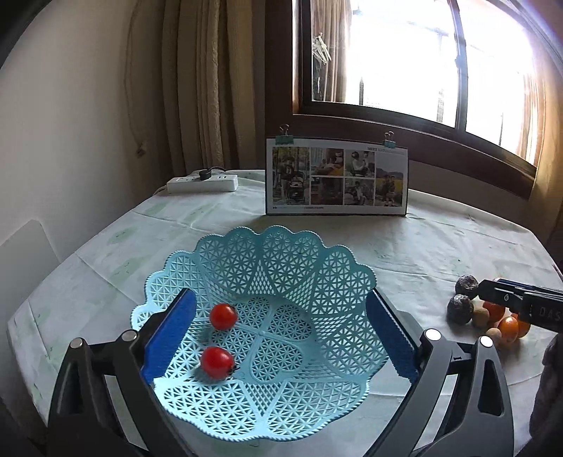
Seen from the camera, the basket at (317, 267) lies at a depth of 9.2 in.
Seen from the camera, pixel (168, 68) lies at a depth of 22.6 in.
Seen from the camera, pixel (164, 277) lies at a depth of 7.5 in.
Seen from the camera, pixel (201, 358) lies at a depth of 5.8 in.
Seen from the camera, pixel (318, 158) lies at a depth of 14.8 in.
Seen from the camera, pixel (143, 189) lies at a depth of 28.6 in.
